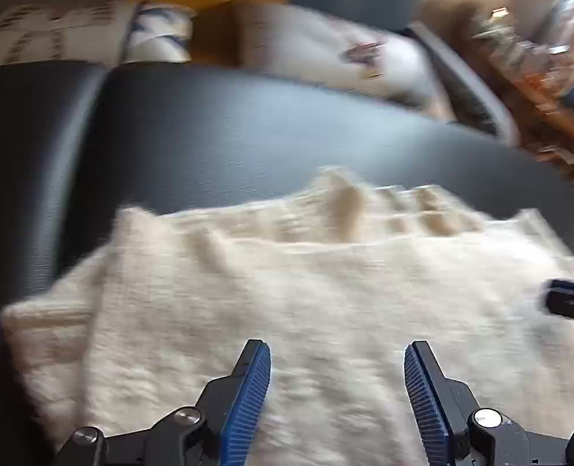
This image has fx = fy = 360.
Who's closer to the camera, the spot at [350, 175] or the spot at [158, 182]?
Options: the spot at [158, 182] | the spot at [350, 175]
the spot at [158, 182]
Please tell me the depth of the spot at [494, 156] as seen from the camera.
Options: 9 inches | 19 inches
19 inches
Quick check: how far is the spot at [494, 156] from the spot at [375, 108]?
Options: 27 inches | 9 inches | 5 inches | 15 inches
9 inches
